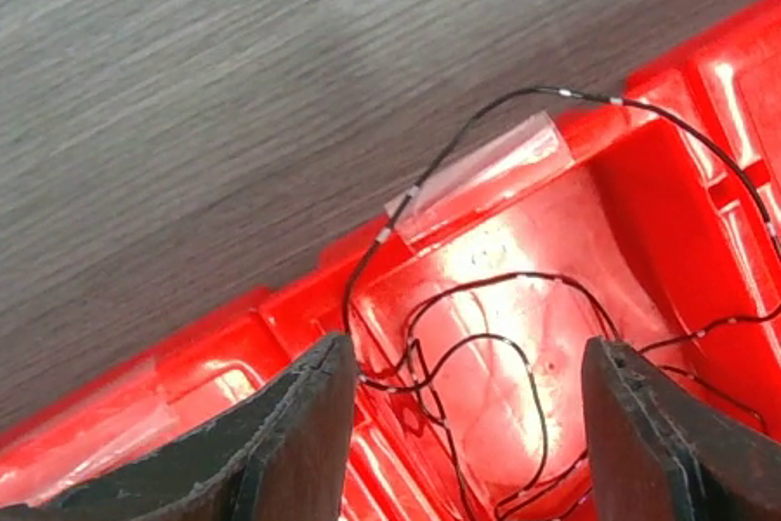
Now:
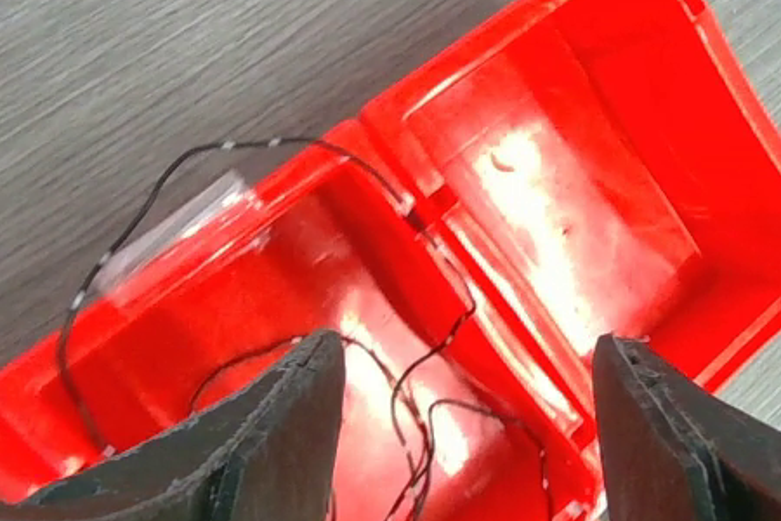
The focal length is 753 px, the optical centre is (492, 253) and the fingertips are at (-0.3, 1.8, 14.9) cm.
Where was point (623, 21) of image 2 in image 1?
out of view
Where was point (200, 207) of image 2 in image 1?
[509, 147]
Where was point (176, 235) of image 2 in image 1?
[478, 173]
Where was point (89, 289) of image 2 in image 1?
[391, 220]
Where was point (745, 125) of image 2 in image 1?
out of view
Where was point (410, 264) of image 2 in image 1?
[686, 229]
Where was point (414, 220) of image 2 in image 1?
[720, 189]
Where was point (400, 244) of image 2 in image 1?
[686, 207]
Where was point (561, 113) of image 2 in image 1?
out of view
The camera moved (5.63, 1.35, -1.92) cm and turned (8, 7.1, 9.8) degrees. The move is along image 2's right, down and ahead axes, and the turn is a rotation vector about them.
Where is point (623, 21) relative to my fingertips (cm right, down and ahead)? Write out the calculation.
Match in image 1: out of view, so can't triangulate
Depth: about 27.7 cm
Right of the camera = (x - centre x) * depth / focal length = (623 - 492) * 27.7 / 753 = 4.8 cm
Down from the camera = (y - centre y) * depth / focal length = (21 - 253) * 27.7 / 753 = -8.5 cm
Offset = (right, down, depth) - fingertips = (4.8, -8.5, 27.7) - (-0.3, 1.8, 14.9) = (5.1, -10.3, 12.8) cm
Would the fingertips close on that exact spot? no
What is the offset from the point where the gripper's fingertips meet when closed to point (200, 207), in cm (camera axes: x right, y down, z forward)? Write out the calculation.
Match in image 1: (509, 147)
Lens distortion: small
Without the rotation = (509, 147) rotated by (-8, -7.1, -9.8) degrees = (407, 259)
Disparity in x = 407 - 200 = 207 px
Pixels from centre = 407 - 492 = -85 px
Depth = (focal length * move right - pixels from centre * move ahead) / disparity = (753 * 5.63 - (-85) * (-1.92)) / 207 = (4239.39 - 163.2) / 207 = 4076.19 / 207 = 19.7 cm
Right of the camera = (x - centre x) * depth / focal length = (200 - 492) * 19.7 / 753 = -7.6 cm
Down from the camera = (y - centre y) * depth / focal length = (207 - 253) * 19.7 / 753 = -1.2 cm
Offset = (right, down, depth) - fingertips = (-7.6, -1.2, 19.7) - (-0.3, 1.8, 14.9) = (-7.3, -3.0, 4.8) cm
Would the fingertips close on that exact spot? no
